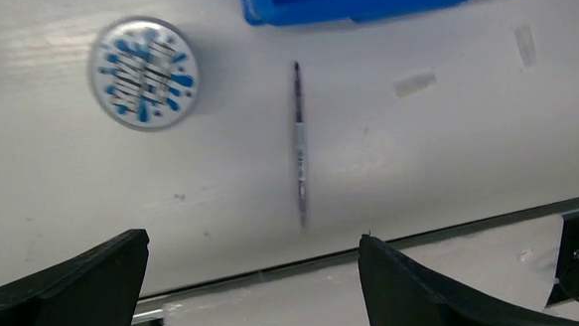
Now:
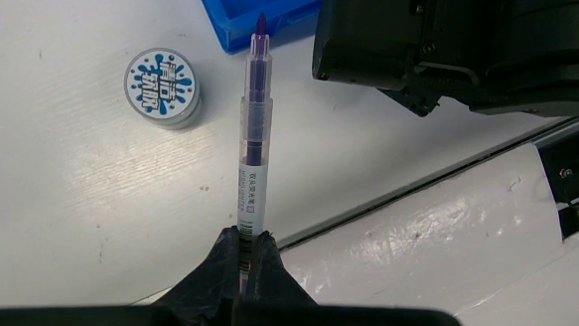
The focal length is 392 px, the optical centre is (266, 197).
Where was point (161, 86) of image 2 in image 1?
[146, 80]
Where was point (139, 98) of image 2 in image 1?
[108, 90]
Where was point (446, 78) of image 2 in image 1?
moved
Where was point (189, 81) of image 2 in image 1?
[190, 81]
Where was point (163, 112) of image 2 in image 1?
[143, 119]
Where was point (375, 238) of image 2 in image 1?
hidden
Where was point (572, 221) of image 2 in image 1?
[559, 296]
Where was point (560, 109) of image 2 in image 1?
moved
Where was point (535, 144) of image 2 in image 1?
[563, 216]
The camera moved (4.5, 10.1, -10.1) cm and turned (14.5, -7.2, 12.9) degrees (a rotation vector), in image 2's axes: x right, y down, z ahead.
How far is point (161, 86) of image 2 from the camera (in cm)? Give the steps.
In image 1: (146, 80)
Lens distortion: small
Corrected for the turn = (146, 80) rotated by (-14.5, 7.2, -12.9) degrees = (190, 206)
Disparity in y = 206 − 86 = 120 px
Pixels from centre = 206 − 197 = 9 px
Depth = (focal length × move down − pixels from centre × move ahead) ÷ disparity = (392 × 10.1 − 9 × (-10.1)) ÷ 120 = (3959.2 − (-90.9)) ÷ 120 = 4050.1 ÷ 120 = 33.8 cm
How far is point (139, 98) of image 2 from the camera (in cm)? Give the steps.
In image 1: (108, 90)
Lens distortion: small
Corrected for the turn = (108, 90) rotated by (-14.5, 7.2, -12.9) degrees = (158, 223)
Disparity in y = 223 − 98 = 125 px
Pixels from centre = 223 − 197 = 26 px
Depth = (focal length × move down − pixels from centre × move ahead) ÷ disparity = (392 × 10.1 − 26 × (-10.1)) ÷ 125 = (3959.2 − (-262.6)) ÷ 125 = 4221.8 ÷ 125 = 33.8 cm
